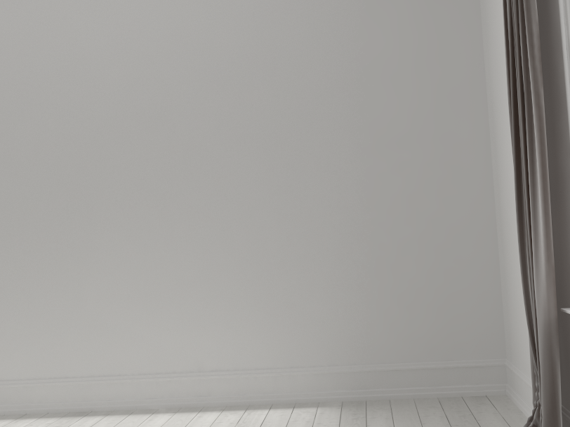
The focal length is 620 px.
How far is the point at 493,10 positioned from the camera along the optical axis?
3480mm

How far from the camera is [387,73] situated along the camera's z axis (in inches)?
152

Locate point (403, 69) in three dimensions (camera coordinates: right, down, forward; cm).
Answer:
(74, -90, 386)

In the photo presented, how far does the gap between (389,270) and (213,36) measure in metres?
1.87

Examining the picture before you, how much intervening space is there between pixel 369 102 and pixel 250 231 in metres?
1.11

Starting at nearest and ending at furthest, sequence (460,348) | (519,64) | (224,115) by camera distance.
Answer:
1. (519,64)
2. (460,348)
3. (224,115)

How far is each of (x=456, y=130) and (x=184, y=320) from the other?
2.08 metres

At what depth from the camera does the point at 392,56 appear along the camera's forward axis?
3.87 m

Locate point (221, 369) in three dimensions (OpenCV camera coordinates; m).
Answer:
(-0.40, 0.98, 3.92)

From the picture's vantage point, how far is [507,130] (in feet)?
10.9

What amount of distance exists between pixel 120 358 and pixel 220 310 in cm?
71

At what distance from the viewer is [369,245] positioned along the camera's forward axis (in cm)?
384

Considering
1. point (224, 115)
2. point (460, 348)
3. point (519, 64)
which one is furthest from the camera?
point (224, 115)

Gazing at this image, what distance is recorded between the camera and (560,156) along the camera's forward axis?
2.48m

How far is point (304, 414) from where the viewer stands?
357 centimetres

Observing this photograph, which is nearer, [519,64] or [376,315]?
[519,64]

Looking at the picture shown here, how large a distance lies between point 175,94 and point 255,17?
0.71 metres

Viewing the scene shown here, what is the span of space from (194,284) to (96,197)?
856 mm

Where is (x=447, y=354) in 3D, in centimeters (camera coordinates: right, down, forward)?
(99, 86, 375)

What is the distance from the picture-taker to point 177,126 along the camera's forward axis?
13.2 feet

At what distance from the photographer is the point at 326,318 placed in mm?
3855

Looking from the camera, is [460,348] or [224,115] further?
[224,115]

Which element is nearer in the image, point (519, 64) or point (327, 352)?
point (519, 64)
